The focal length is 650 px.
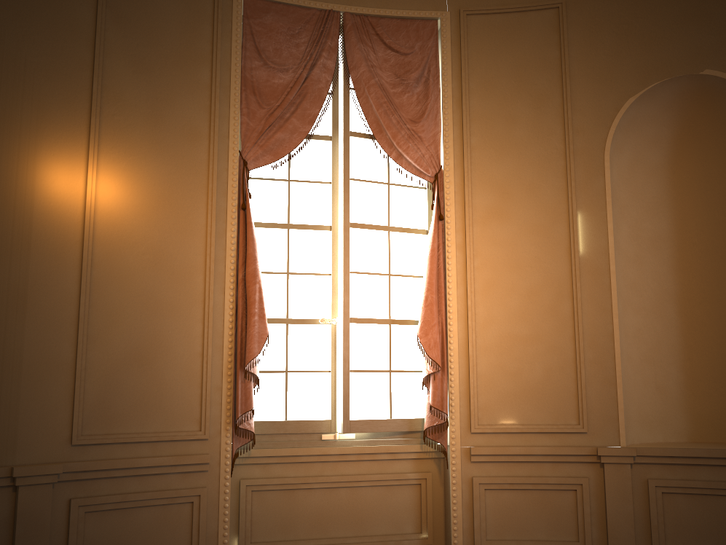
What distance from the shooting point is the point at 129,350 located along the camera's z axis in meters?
3.54

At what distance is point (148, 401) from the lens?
11.6 ft

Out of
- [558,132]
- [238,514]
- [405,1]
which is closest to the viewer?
[238,514]

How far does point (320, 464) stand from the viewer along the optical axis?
13.2ft

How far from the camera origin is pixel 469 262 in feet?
13.4

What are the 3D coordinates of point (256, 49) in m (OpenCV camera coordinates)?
(-0.67, -1.40, 4.16)

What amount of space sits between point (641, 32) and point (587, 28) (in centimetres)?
34

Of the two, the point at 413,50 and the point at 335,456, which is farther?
the point at 413,50

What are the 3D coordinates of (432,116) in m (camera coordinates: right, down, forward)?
(0.46, -1.03, 4.30)

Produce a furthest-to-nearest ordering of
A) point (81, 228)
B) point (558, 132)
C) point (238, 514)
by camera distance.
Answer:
1. point (558, 132)
2. point (238, 514)
3. point (81, 228)

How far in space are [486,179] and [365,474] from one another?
2.05 m

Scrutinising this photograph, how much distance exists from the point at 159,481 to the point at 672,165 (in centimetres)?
378

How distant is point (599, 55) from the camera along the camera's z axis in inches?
165

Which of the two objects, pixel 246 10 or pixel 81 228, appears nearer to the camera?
pixel 81 228

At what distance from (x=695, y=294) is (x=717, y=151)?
95 cm

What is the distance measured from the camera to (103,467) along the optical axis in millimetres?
3333

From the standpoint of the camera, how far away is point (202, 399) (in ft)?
12.0

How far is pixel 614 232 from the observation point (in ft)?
13.2

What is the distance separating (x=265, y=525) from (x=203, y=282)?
1.52 metres

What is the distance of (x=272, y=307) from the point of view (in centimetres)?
414

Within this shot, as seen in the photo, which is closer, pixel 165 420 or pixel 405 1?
pixel 165 420

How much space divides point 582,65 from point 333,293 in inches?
86.3

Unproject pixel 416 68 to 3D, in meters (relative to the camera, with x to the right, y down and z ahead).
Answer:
(0.36, -1.33, 4.29)
